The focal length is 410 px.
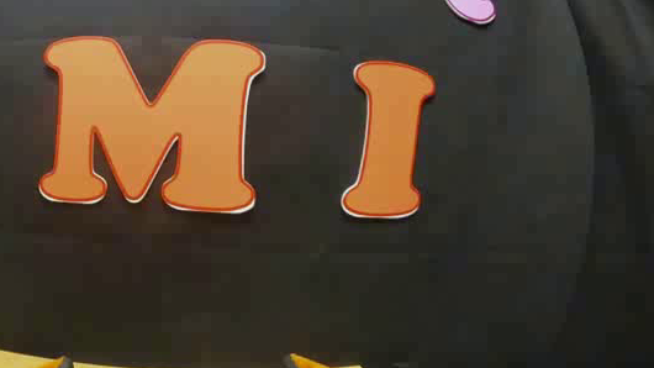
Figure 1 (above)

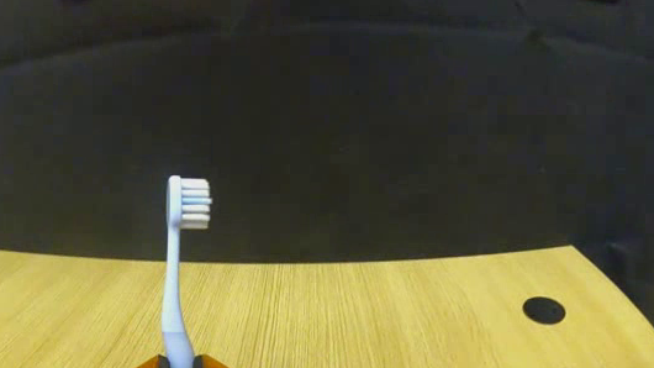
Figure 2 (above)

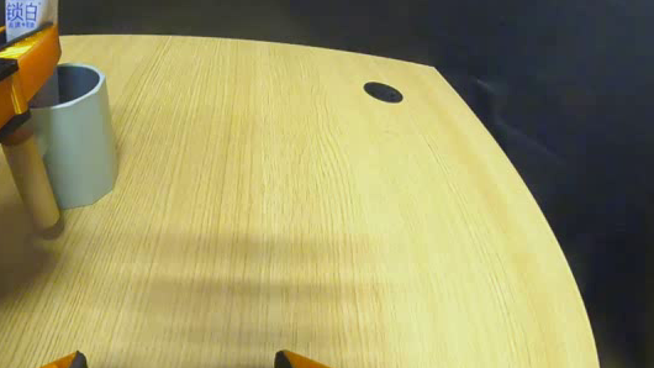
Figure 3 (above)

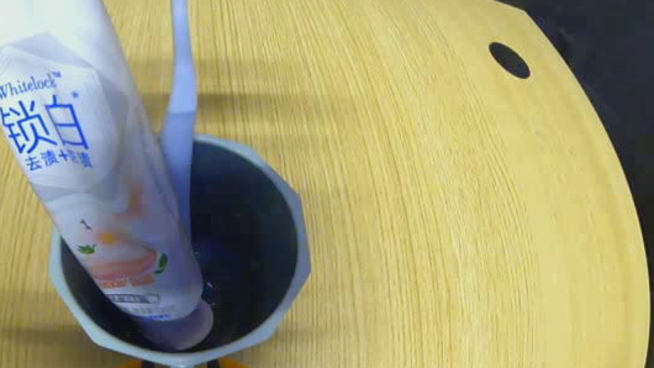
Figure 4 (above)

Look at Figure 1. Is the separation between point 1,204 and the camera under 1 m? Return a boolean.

true

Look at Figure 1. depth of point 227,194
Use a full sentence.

The camera is separated from point 227,194 by 0.687 m.

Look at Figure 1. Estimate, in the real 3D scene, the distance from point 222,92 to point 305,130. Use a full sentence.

The 3D distance between point 222,92 and point 305,130 comes to 0.170 m.

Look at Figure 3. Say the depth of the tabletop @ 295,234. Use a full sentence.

The range from the camera to the tabletop @ 295,234 is 0.306 m.

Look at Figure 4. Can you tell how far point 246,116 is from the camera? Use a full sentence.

The distance from the camera to point 246,116 comes out to 0.250 m.

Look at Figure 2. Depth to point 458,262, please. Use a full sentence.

In camera coordinates, point 458,262 has a depth of 0.456 m.

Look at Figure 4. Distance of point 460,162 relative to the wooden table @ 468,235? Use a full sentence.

A string stretched from the wooden table @ 468,235 to point 460,162 would measure 0.062 m.

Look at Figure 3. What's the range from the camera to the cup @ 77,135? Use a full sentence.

The depth of the cup @ 77,135 is 0.223 m.

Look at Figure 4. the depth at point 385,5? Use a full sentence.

Point 385,5 is at a depth of 0.357 m.

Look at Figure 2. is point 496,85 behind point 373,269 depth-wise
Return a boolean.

false

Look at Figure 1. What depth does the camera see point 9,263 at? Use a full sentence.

The image puts point 9,263 at a depth of 0.561 m.

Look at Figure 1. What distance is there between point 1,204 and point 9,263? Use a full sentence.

The real-world distance between point 1,204 and point 9,263 is approximately 0.138 m.

